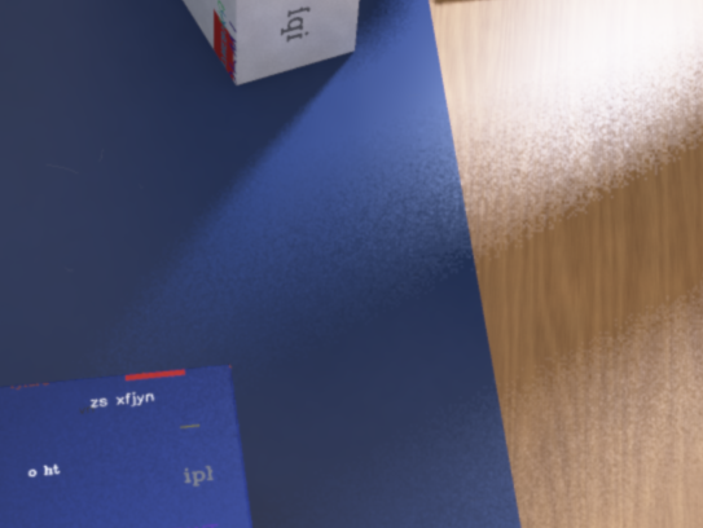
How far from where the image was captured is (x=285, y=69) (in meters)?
0.58

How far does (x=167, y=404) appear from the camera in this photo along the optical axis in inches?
15.56

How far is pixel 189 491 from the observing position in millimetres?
379

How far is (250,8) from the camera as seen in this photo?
0.55 m

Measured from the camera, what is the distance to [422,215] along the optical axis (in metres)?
0.54

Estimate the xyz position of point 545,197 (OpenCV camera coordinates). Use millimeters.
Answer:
(74, -25, 548)

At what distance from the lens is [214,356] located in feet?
1.61

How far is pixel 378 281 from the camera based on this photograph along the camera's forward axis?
0.52m

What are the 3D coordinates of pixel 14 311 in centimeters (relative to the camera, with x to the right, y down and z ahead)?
(-11.5, 1.6, 49.7)

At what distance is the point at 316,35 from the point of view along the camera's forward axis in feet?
1.88

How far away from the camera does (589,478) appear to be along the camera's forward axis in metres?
0.47
